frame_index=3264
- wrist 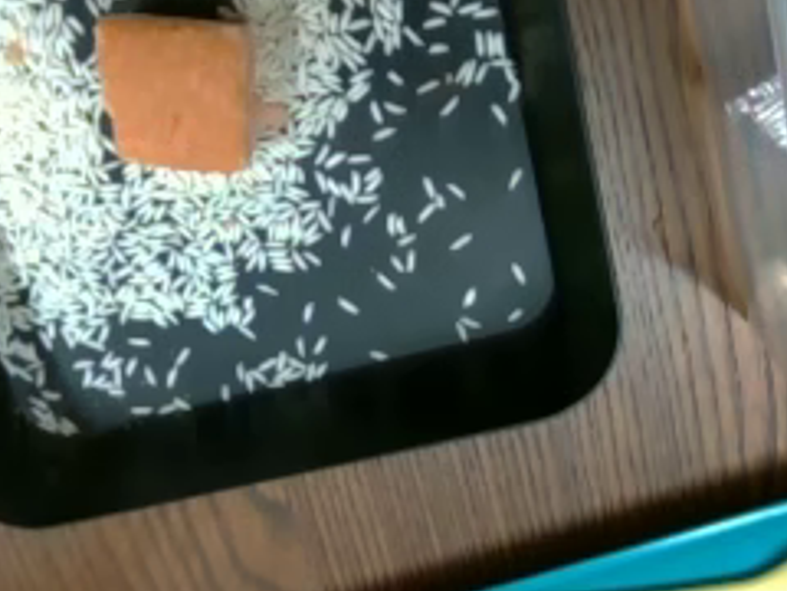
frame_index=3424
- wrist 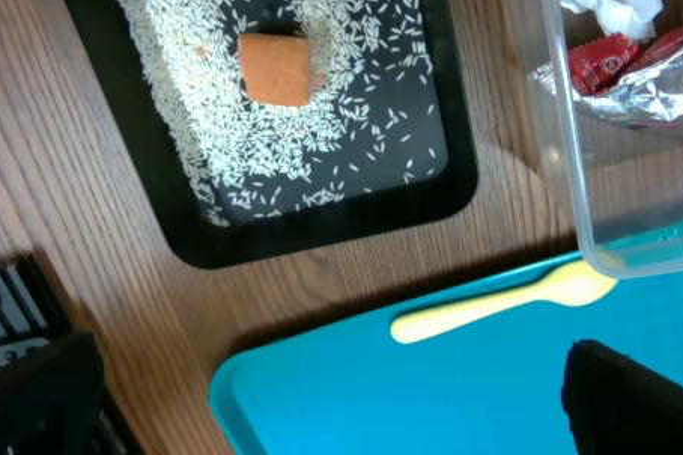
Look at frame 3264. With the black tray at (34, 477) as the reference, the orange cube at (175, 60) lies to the right in the picture.
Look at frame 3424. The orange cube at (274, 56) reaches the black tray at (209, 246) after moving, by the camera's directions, 4.8 cm to the left, 10.9 cm down and 5.1 cm forward.
